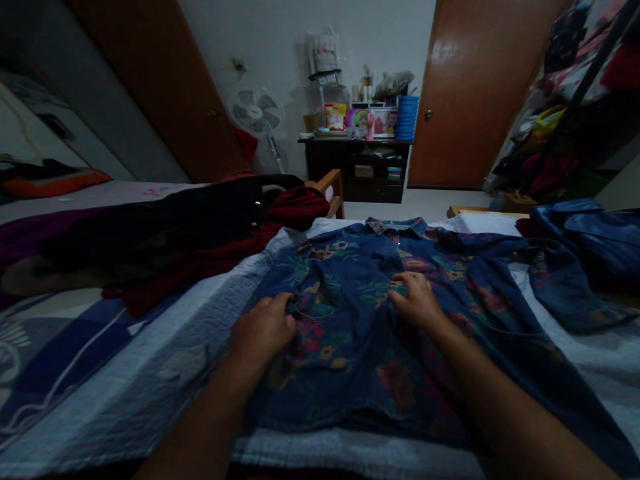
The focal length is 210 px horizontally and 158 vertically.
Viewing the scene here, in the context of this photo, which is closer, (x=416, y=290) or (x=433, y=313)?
(x=433, y=313)

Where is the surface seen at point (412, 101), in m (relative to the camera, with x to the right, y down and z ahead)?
(0.597, -1.208, 1.229)

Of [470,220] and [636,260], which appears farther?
[470,220]

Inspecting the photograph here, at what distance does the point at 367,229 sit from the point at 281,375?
0.505 meters

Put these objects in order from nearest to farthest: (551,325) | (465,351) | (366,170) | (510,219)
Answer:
(465,351) < (551,325) < (510,219) < (366,170)

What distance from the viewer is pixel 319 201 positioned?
584 mm

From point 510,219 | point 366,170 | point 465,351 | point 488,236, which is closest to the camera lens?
point 465,351

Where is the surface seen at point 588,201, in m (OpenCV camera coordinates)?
(0.658, -0.127, 0.370)

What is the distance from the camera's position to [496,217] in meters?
0.593

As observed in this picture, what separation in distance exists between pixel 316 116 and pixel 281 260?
1754mm

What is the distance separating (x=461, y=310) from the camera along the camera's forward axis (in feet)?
1.231

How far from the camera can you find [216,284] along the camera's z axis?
409 millimetres

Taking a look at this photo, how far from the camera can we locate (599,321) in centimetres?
24.2

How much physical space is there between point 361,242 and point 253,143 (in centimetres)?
240.3

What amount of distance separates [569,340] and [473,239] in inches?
11.88

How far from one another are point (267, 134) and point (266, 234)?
1.910m

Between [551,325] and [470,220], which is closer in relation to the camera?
[551,325]

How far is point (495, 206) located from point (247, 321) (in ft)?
4.144

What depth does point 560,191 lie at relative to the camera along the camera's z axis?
1.055 meters

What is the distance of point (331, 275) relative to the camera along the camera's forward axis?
0.500 meters

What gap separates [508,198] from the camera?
0.896m

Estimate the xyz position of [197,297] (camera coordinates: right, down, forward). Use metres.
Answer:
(-0.186, 0.121, 0.386)

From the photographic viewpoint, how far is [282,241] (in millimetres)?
561
